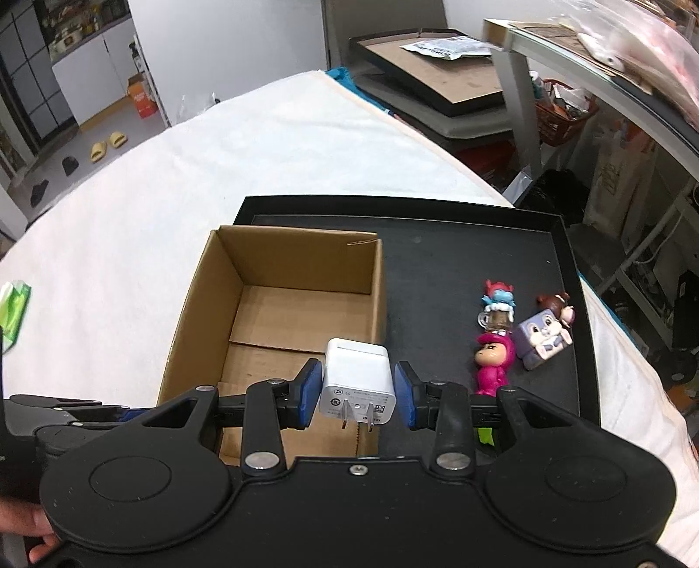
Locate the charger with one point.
(356, 378)

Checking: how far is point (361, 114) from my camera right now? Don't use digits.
fifty-three centimetres

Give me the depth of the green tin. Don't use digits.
no green tin in view

